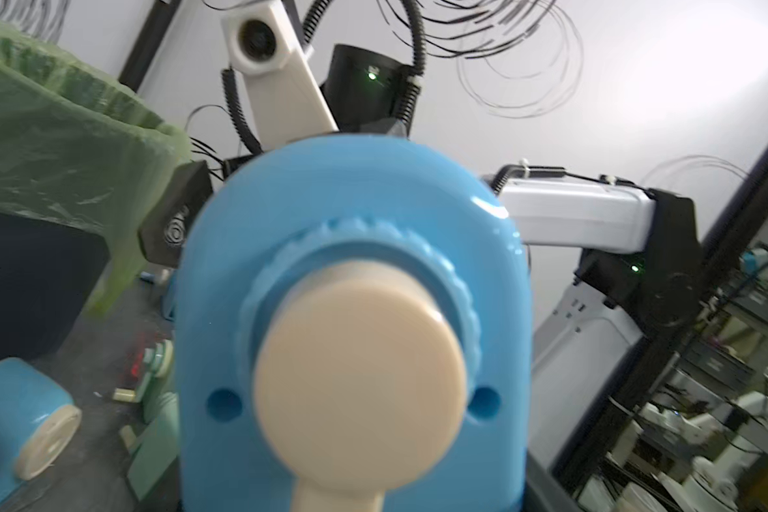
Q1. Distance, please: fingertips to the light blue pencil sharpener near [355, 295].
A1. Roughly 2.1 in

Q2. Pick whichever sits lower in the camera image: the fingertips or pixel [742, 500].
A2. Pixel [742, 500]

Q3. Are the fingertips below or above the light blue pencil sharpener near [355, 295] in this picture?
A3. Below

